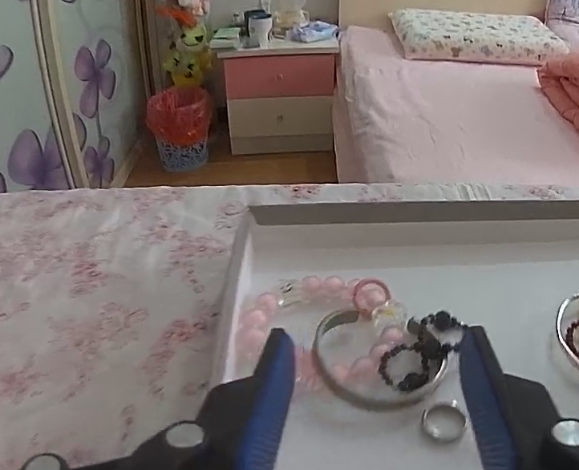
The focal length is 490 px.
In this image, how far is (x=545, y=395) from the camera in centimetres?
8.3

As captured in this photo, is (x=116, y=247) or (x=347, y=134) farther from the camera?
(x=347, y=134)

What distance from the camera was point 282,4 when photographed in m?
1.95

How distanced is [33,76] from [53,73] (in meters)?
0.09

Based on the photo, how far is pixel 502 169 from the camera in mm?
1005

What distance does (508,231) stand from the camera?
1.005 feet

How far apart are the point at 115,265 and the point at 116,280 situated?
0.01m

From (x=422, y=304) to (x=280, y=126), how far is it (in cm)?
174.3

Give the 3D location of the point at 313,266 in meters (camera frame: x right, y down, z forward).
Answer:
(0.014, 0.019, 0.303)

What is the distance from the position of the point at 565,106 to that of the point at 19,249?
4.611 ft

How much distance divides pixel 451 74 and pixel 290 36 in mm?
682

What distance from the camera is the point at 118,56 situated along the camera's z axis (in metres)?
1.81

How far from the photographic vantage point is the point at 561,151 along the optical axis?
106.8 centimetres

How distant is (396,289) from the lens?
0.932 feet

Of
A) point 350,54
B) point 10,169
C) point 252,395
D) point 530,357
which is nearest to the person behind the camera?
point 252,395

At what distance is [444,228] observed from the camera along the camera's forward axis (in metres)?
0.31

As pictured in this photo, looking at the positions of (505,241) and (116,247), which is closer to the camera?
(505,241)

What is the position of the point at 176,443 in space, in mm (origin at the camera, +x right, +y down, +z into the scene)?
(-20, 35, 77)

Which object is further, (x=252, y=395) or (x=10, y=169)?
(x=10, y=169)

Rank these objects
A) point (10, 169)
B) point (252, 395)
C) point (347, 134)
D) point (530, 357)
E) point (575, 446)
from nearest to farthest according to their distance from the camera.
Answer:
point (575, 446)
point (252, 395)
point (530, 357)
point (10, 169)
point (347, 134)

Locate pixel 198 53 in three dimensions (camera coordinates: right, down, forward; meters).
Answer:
(-0.388, -0.724, 1.885)

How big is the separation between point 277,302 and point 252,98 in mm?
1717

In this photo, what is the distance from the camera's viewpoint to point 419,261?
302 millimetres
